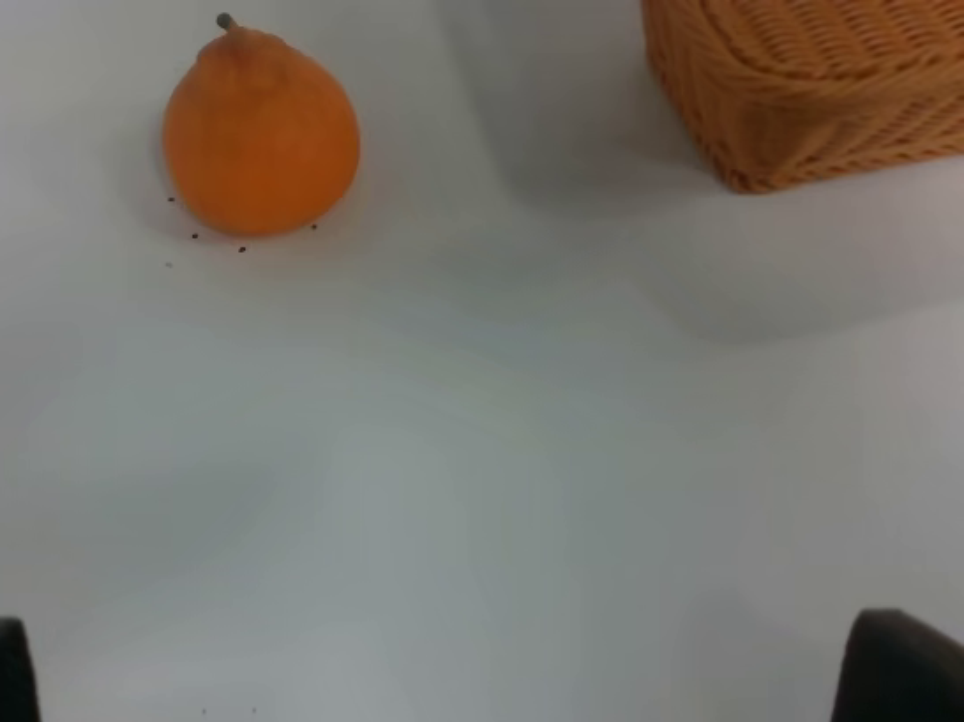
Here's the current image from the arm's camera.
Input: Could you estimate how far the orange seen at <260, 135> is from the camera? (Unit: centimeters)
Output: 42.4 centimeters or so.
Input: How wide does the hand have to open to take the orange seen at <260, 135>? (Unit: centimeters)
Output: Close to 8.0 centimeters.
